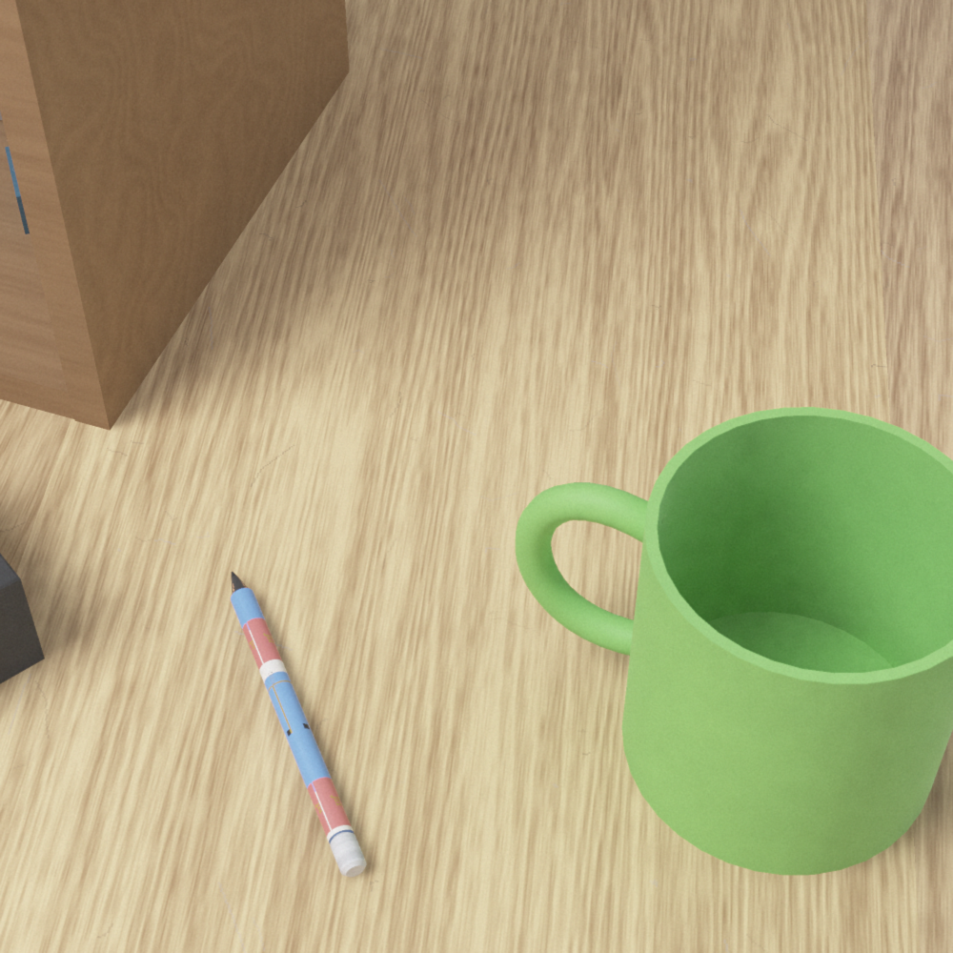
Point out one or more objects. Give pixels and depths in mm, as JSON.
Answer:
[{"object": "pen", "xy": [297, 731], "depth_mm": 492}]

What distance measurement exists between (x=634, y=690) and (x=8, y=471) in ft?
0.714

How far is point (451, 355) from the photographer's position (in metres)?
0.598

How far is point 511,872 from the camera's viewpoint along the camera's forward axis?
1.547 feet

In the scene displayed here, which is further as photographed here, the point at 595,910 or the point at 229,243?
the point at 229,243

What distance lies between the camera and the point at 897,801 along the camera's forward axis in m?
0.456

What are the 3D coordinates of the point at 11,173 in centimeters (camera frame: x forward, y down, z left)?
(61.4, -10.3, 15.8)

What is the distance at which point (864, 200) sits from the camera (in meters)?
0.651

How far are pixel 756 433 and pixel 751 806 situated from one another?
3.72 inches

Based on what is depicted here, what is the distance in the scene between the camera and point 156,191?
0.563m

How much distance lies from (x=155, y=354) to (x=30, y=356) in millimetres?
40

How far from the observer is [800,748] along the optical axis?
427 millimetres

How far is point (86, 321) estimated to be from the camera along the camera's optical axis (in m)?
0.539

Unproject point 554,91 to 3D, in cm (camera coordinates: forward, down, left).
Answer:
(69.3, -14.8, -3.0)

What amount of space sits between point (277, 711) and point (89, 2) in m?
0.201

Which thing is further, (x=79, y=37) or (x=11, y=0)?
(x=79, y=37)

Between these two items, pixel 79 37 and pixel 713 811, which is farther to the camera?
pixel 79 37

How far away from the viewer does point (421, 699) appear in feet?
1.665
